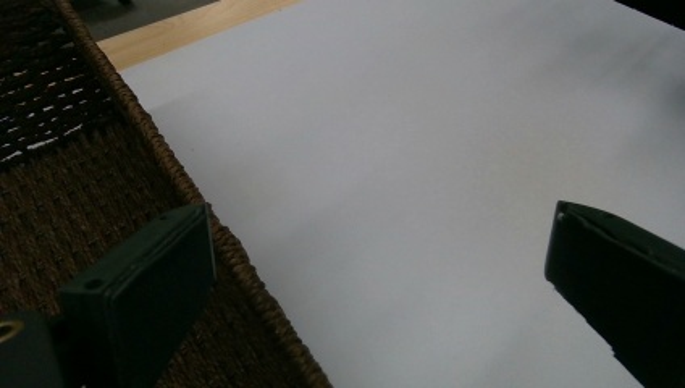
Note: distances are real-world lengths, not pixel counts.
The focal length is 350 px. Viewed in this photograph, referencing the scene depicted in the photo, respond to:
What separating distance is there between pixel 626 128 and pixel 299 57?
338 mm

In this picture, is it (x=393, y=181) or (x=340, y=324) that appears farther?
(x=393, y=181)

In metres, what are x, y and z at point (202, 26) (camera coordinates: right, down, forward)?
(-0.174, -0.208, 0.432)

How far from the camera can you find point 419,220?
273 mm

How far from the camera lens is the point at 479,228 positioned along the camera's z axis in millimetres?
272

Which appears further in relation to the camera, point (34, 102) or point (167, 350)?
point (34, 102)

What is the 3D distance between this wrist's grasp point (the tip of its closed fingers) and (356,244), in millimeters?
147

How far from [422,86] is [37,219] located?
0.346m

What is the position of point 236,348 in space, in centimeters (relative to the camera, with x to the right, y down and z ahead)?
(-6.4, 9.2, 20.9)

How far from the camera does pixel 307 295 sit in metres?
0.235

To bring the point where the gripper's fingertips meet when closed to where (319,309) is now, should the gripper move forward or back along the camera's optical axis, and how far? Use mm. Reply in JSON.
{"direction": "forward", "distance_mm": 117}

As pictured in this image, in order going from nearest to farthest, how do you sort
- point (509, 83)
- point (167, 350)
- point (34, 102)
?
point (167, 350) → point (34, 102) → point (509, 83)

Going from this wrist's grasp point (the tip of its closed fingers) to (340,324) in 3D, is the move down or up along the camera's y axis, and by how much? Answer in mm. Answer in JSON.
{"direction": "down", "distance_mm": 76}

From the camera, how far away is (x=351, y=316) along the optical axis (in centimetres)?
22.9

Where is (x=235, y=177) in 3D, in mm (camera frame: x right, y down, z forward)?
(-88, -14, 285)

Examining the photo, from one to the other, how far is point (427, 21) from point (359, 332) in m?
0.377

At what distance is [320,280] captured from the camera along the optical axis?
0.241m

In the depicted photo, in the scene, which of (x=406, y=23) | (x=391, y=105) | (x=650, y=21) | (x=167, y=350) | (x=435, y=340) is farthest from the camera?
(x=650, y=21)

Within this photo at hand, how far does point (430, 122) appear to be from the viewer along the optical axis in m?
0.334

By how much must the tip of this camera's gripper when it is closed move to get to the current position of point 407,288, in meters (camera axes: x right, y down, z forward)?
(0.035, 0.058, 0.128)

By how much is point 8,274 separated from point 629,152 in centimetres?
50.3

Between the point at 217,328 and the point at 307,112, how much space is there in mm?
203

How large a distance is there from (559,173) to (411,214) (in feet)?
0.477

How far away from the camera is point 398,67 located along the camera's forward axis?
37.8cm

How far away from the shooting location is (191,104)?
1.081 feet

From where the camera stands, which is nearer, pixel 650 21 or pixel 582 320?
pixel 582 320

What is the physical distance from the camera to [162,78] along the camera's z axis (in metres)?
0.347
